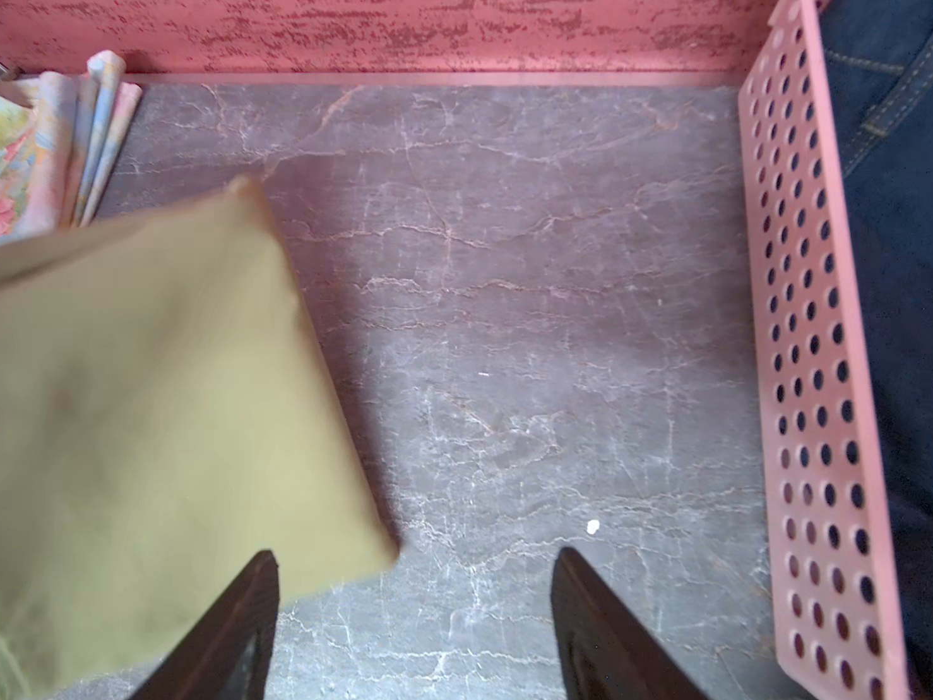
Input: Determine the vertical component, in the gripper camera image, of the pink perforated basket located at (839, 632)'s offset from the gripper's pointing line. Answer in cm.
Output: Approximately 8.2 centimetres down.
Input: Do I correct left or right to get aligned with the pink perforated basket?
Output: Right, judging by the image.
Input: Is the pink perforated basket beyond where the jaws end up after a 1 centimetre advance along their pointing direction?
Output: yes
